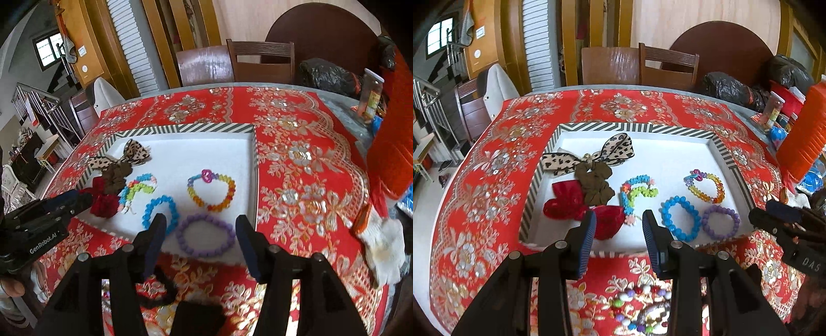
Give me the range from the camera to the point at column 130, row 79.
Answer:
99.1 centimetres
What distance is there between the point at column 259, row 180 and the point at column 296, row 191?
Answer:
6.0 centimetres
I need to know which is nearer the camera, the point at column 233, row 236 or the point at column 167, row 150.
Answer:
the point at column 233, row 236
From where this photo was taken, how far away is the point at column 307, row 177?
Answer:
21.1 centimetres
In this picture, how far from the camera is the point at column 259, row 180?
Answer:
22.9 centimetres
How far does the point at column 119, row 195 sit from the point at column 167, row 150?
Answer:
12.9 centimetres
